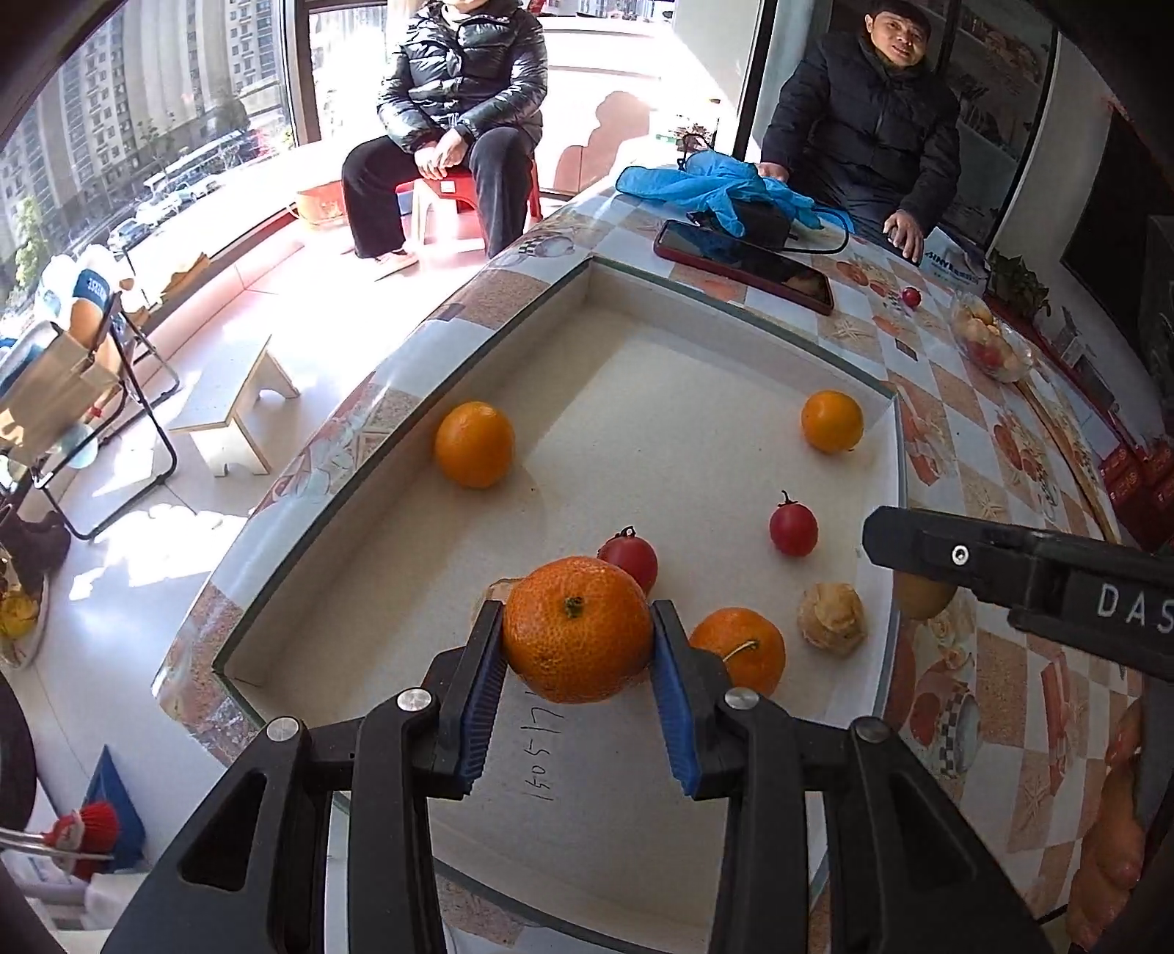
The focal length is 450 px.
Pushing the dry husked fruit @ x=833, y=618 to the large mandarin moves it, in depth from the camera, closer
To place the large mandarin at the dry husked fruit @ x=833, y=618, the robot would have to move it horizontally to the right in the image.
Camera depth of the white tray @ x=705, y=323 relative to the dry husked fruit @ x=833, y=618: farther.
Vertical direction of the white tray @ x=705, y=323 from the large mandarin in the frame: up
